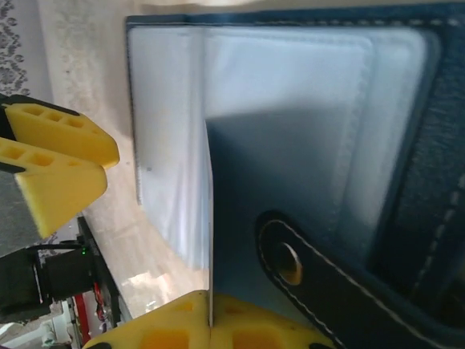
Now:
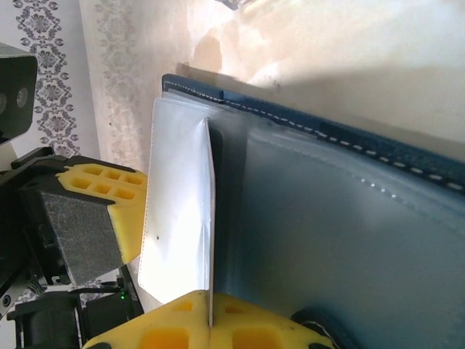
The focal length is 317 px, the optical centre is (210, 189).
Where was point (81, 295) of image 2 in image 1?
[39, 252]
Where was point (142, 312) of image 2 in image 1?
[104, 266]
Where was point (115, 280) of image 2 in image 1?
[73, 239]
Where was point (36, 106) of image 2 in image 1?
out of view
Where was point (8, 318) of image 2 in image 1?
out of view
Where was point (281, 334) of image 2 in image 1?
on the gripper
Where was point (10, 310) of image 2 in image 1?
out of view
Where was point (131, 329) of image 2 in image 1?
on the gripper
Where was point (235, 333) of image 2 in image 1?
on the gripper
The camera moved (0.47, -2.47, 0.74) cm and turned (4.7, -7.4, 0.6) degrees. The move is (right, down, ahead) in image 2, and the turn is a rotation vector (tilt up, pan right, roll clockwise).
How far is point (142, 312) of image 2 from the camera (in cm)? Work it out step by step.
Match in image 1: (104, 266)
Lens distortion: small
Corrected for the turn = (104, 266) rotated by (-4.7, 7.4, -0.6) degrees = (147, 292)
Shift in y = 292 - 312 = -20 px
Pixels from centre = 292 - 189 = 103 px
Depth = (focal length * move down - pixels from centre * move ahead) / shift = (317 * (-2.47) - 103 * 0.74) / (-20) = (-782.99 - 76.22) / (-20) = -859.21 / (-20) = 43.0 cm
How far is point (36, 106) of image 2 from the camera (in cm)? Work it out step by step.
Match in image 1: out of view, so can't triangulate
Depth: about 59.7 cm
